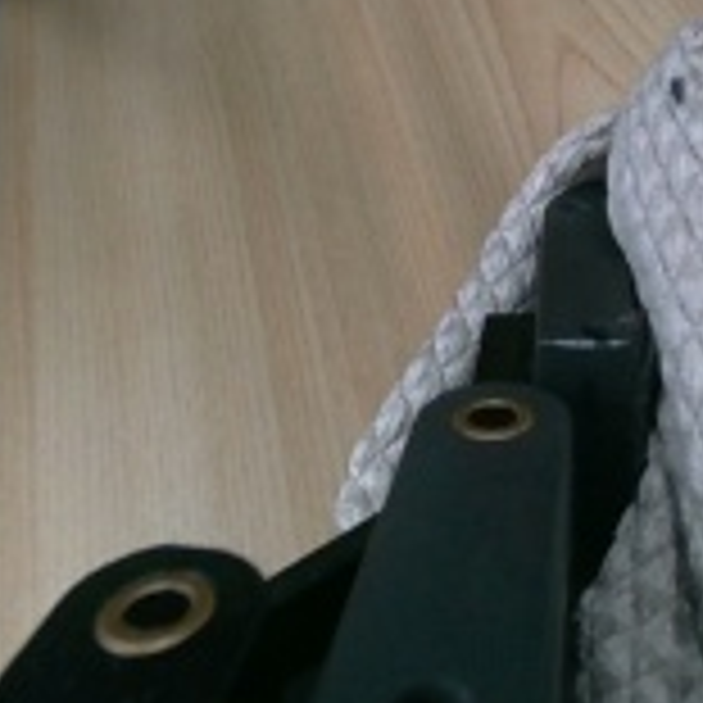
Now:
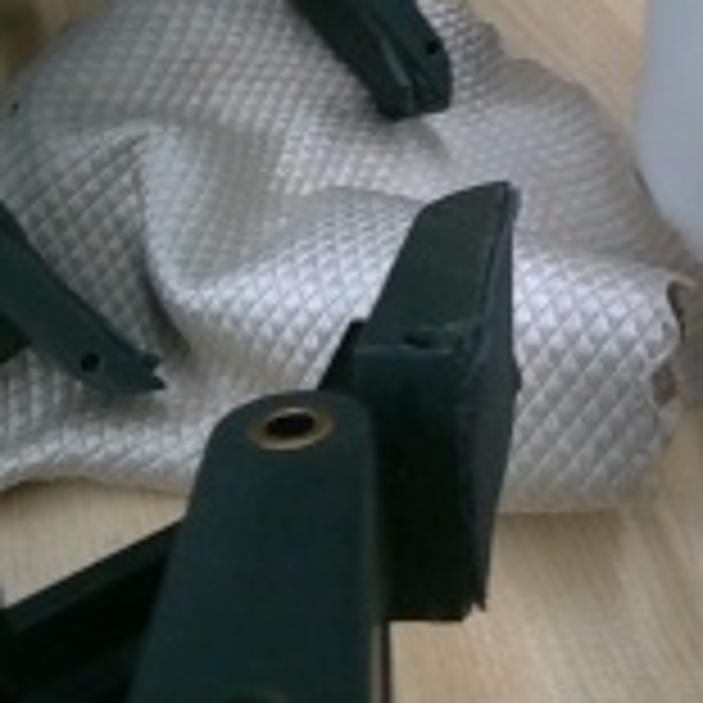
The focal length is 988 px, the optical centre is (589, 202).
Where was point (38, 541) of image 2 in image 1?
hidden
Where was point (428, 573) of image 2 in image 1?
on the gripper
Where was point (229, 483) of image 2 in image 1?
on the gripper
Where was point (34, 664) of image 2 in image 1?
on the gripper
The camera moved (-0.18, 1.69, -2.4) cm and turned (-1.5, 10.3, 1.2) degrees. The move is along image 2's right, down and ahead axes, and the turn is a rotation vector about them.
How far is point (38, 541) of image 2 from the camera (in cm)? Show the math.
Match in image 1: hidden, so can't triangulate
Depth ≈ 15.8 cm
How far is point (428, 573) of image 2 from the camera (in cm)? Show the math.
Match in image 1: it moves with the camera, so can't triangulate
Depth ≈ 7.4 cm
